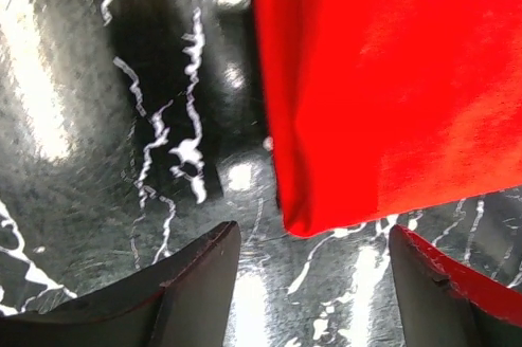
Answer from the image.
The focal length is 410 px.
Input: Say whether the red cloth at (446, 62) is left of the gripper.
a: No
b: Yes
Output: a
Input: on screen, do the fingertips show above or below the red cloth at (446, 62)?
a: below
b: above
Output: a
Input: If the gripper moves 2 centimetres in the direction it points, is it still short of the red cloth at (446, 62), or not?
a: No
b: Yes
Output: b
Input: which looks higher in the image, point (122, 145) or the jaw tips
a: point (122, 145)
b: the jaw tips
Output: a
